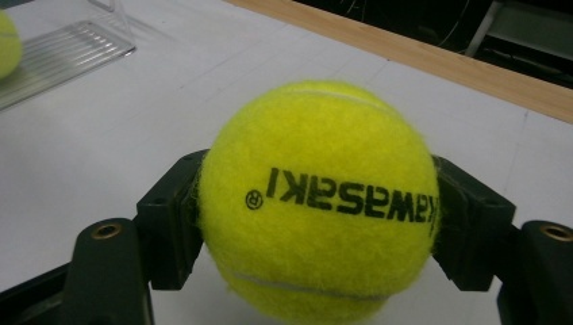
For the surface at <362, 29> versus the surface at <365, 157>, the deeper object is the surface at <362, 29>.
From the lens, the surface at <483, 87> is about 278 mm away.
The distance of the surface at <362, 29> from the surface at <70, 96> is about 314 mm.
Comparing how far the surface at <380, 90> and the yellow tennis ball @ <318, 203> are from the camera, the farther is the surface at <380, 90>.
